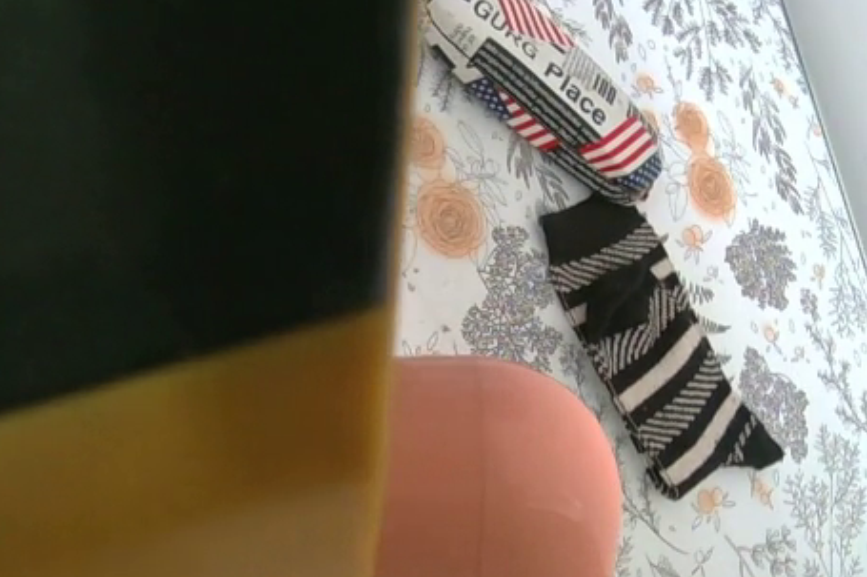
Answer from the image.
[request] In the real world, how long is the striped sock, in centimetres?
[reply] 16
